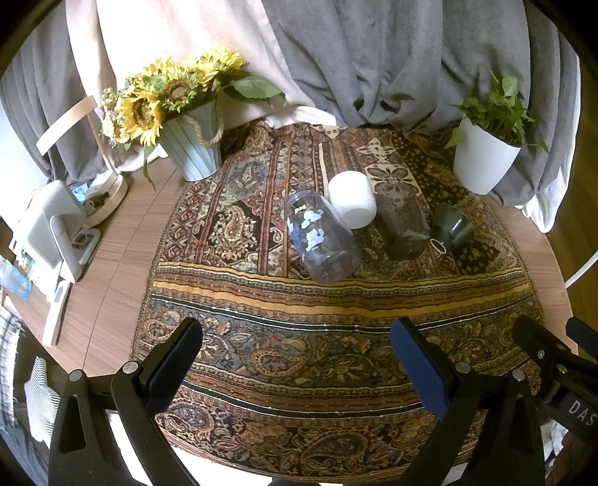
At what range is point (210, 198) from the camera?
40.7cm

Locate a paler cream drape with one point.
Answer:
(179, 33)

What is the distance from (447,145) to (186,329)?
473 mm

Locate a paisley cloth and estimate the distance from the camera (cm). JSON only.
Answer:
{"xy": [329, 336], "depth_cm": 25.4}

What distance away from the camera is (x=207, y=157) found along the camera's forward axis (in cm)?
41.8

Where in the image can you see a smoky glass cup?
(404, 221)

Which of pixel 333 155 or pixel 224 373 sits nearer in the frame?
pixel 224 373

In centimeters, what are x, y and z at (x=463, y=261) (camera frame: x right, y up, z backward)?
(26.3, -1.3, -29.2)

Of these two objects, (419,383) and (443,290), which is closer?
(419,383)

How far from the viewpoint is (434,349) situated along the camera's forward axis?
74 mm

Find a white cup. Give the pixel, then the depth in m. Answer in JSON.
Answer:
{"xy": [353, 203], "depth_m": 0.297}

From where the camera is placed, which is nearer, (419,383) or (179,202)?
(419,383)

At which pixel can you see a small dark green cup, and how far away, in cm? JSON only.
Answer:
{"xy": [452, 228], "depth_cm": 27.0}

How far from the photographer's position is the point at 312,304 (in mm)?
278

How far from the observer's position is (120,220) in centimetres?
41.3

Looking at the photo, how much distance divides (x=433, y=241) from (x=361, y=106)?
1.097 feet

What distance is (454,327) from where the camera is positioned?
23.8 cm

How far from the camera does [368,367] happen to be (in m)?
0.227

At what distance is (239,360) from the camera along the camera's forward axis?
24.2cm

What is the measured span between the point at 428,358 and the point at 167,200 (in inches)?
19.87

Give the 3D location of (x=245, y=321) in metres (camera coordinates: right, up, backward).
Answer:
(-0.063, -0.085, -0.271)

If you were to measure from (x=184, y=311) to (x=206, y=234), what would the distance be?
13.5cm
